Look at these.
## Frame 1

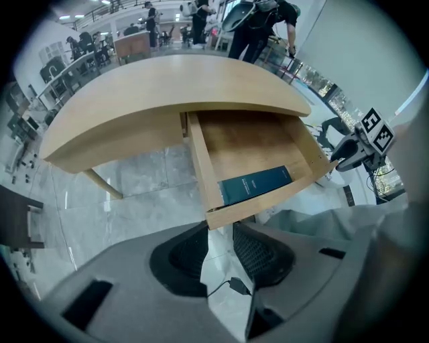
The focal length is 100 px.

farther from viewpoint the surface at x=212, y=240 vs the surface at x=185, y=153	The surface at x=185, y=153.
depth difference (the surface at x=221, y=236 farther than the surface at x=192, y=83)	29.6 cm.
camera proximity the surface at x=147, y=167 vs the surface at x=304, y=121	The surface at x=147, y=167.
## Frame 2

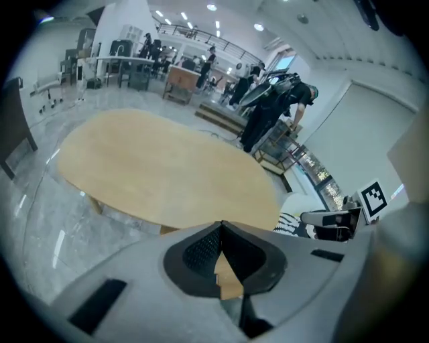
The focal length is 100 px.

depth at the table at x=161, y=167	28.6 cm.
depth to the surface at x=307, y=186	127.6 cm.
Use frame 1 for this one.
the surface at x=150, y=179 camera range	48.9 cm.
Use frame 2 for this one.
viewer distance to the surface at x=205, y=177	34.6 cm.
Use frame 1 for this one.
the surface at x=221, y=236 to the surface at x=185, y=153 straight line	49.6 cm.
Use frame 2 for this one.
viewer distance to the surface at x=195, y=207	25.8 cm.
